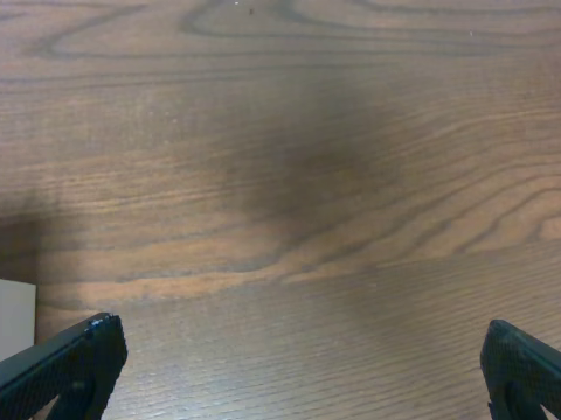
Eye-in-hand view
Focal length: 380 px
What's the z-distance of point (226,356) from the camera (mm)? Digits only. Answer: 279
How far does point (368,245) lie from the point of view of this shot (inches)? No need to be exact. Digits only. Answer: 12
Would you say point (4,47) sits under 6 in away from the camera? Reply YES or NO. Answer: NO
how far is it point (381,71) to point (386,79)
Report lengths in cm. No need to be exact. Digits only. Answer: 1
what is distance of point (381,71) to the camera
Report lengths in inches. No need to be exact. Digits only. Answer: 14
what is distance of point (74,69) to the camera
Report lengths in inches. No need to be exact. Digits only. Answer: 14
